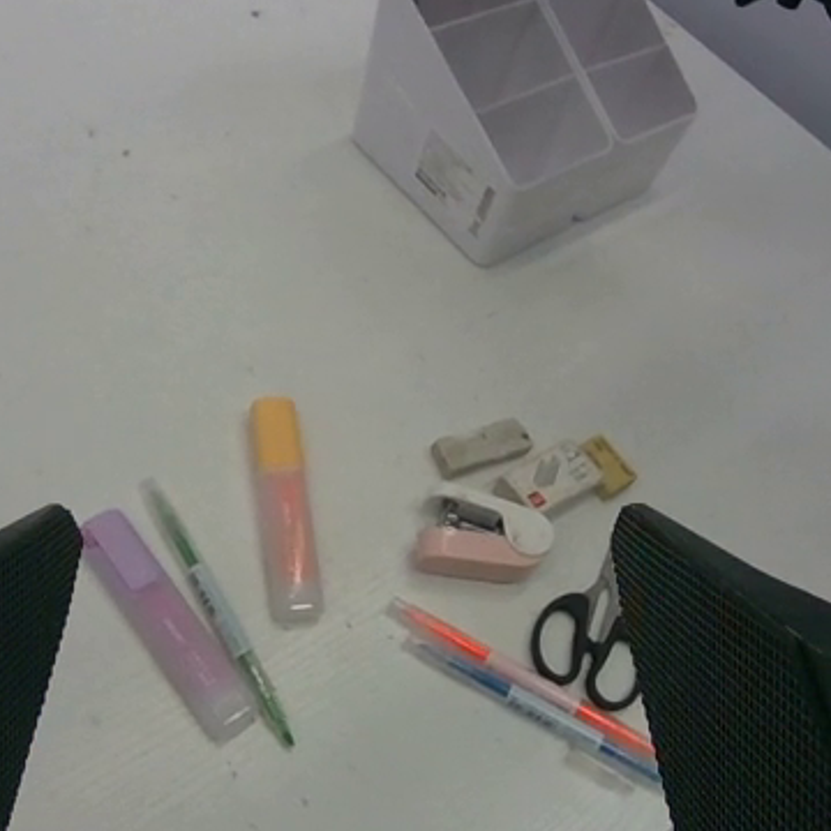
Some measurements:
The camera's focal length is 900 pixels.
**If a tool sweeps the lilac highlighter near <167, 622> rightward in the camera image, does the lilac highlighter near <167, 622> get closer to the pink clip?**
yes

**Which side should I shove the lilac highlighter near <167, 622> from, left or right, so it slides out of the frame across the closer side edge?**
right

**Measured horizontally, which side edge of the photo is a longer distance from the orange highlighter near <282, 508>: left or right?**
right

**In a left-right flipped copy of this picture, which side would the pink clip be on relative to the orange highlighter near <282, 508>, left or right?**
left

